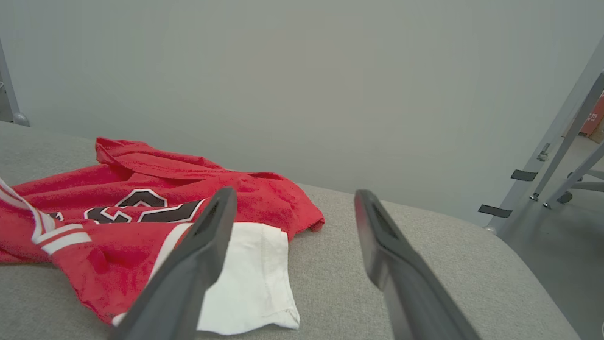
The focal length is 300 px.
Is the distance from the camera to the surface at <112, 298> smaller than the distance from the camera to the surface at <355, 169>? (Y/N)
Y.

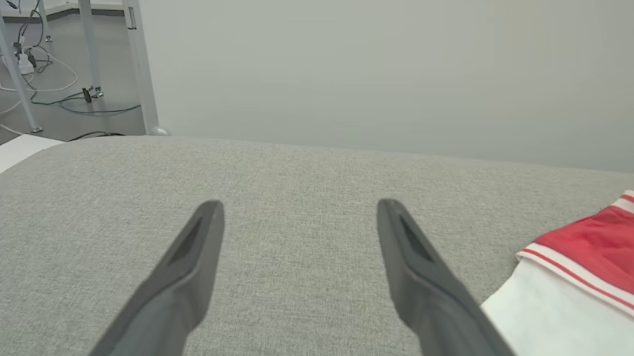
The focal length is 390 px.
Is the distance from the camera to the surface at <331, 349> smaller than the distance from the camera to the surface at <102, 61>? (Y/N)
Y.

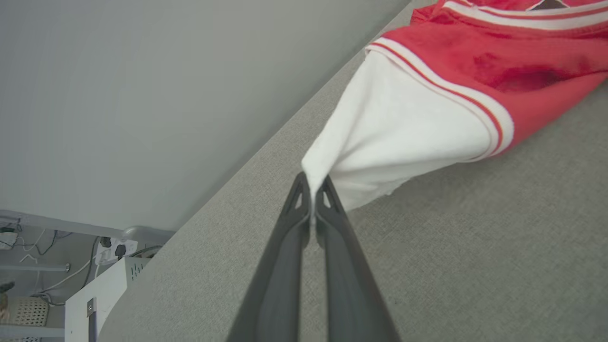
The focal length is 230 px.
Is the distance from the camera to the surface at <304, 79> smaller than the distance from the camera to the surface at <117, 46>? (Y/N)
N.

